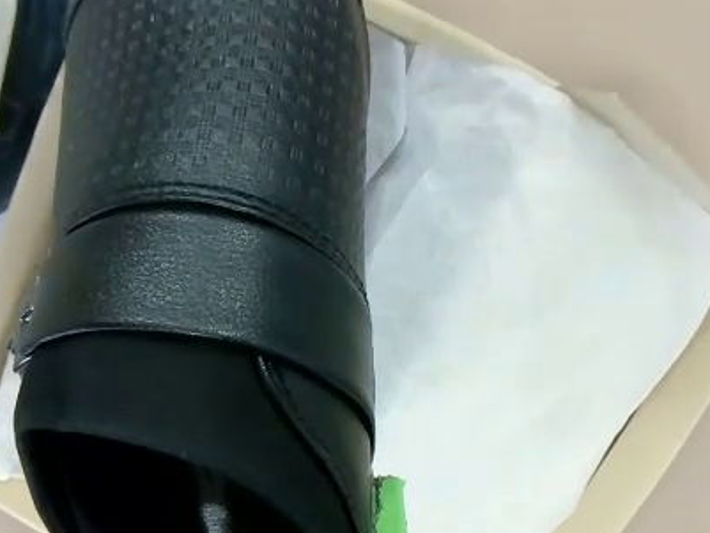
Is the shoe at pixel <213, 146> less than 6.6 centimetres out from the lens?
Answer:
no
depth of the surface at <130, 91>
Answer:
10.8 centimetres
how much farther is the surface at <455, 202> compared to the surface at <101, 64>
Answer:
16.1 centimetres
